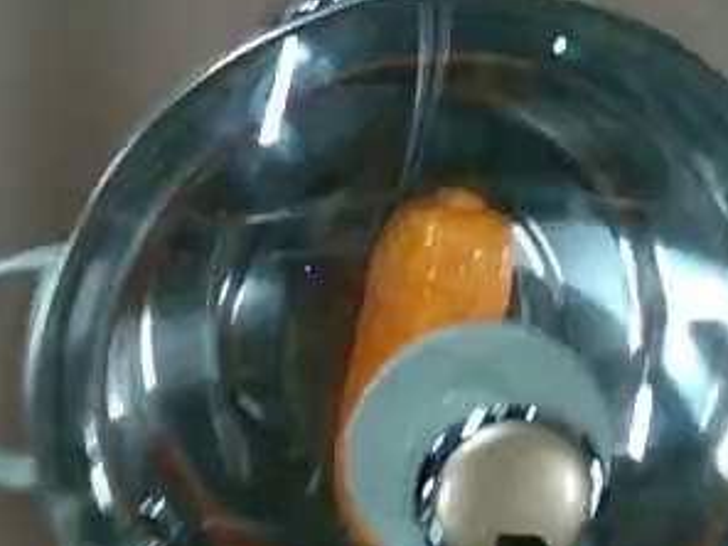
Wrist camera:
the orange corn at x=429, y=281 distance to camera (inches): 12.9
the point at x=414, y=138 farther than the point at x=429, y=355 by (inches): 3.0
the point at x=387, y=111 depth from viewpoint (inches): 12.2
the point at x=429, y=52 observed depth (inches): 11.5
